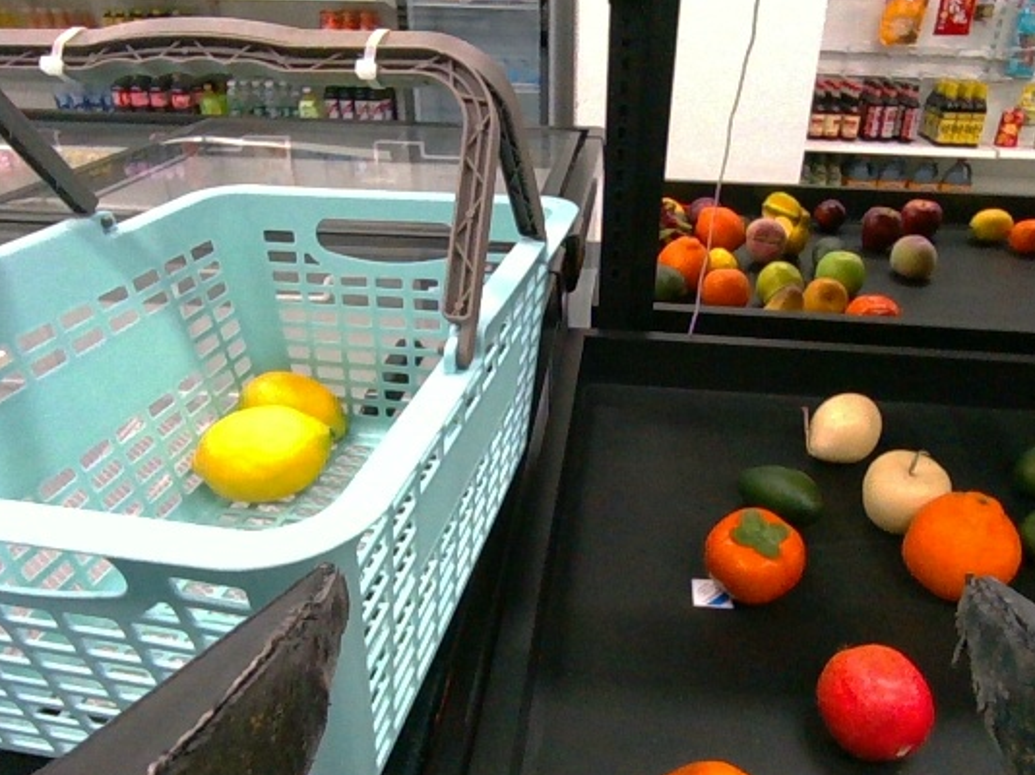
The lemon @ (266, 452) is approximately 8 centimeters in width.
